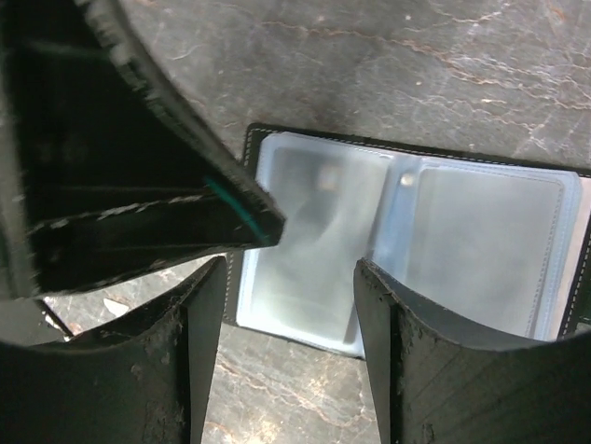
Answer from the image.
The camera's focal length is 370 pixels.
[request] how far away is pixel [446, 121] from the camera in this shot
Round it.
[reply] 0.16 m
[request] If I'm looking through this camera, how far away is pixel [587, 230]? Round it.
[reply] 0.15 m
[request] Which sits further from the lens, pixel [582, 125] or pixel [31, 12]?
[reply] pixel [582, 125]
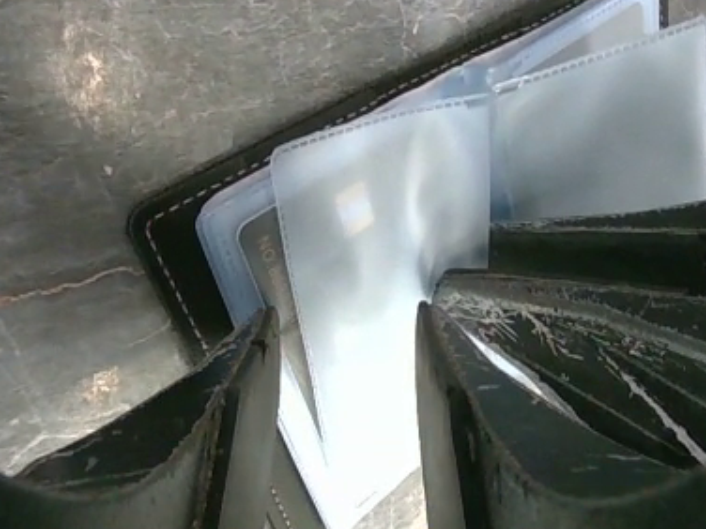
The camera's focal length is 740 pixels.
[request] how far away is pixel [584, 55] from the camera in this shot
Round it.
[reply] 0.18 m
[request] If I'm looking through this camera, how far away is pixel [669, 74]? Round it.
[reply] 0.17 m
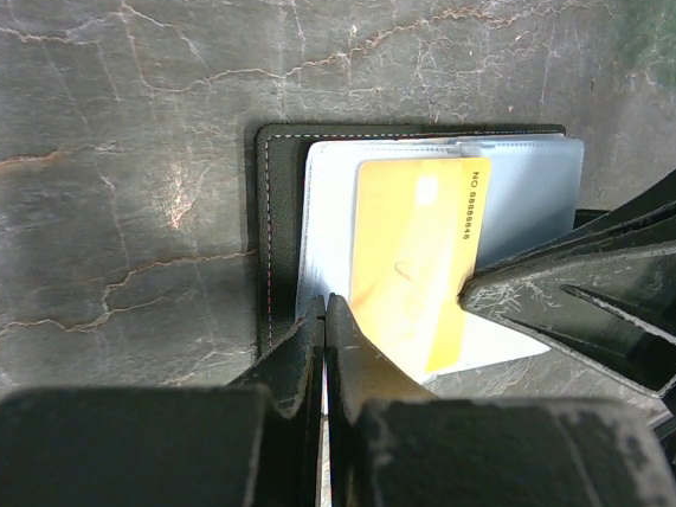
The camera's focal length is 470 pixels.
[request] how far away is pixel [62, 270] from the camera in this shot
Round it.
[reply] 0.11 m
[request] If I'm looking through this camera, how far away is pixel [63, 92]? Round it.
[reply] 0.10 m
